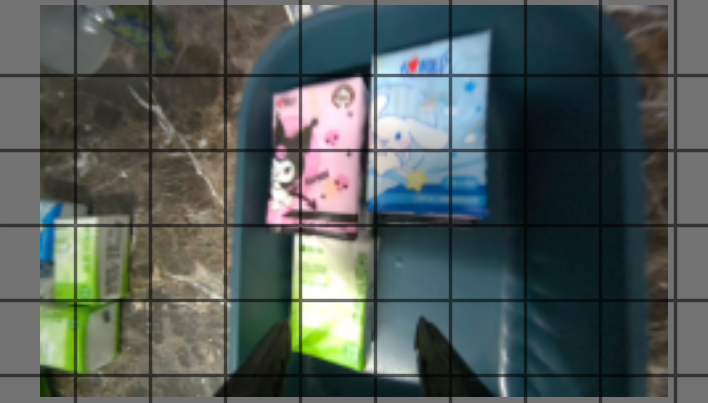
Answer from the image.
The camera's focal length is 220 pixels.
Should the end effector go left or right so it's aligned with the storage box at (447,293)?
right
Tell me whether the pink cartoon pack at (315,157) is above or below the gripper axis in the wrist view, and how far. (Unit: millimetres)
59 mm up
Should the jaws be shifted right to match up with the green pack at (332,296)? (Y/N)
N
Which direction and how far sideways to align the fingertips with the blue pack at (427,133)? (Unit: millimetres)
33 mm right
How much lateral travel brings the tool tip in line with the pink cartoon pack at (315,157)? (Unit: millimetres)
19 mm left
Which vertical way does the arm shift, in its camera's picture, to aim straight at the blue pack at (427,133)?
up
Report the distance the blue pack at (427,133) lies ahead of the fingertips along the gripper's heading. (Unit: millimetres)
approximately 39 mm
